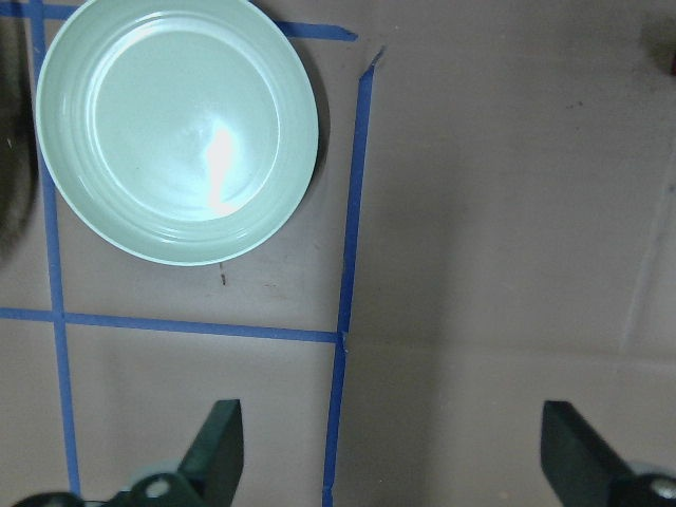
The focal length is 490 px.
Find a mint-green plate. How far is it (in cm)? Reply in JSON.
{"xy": [176, 113], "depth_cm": 36.3}
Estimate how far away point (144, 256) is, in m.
0.373
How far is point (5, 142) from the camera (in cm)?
37.1
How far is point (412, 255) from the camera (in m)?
0.397
